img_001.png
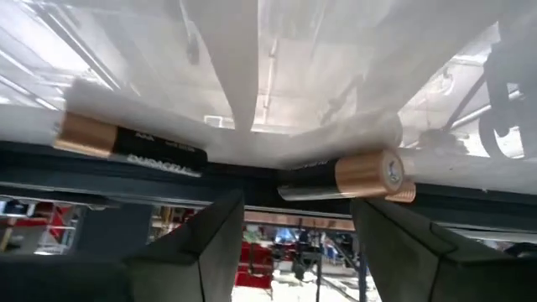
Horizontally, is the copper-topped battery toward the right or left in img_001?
right
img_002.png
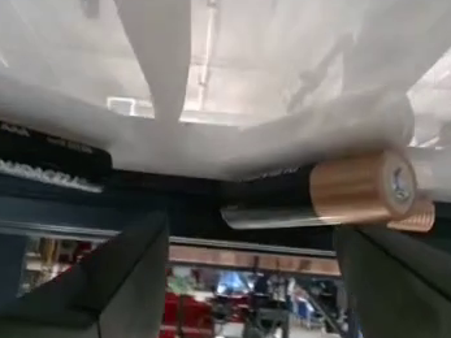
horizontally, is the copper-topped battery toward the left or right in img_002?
right
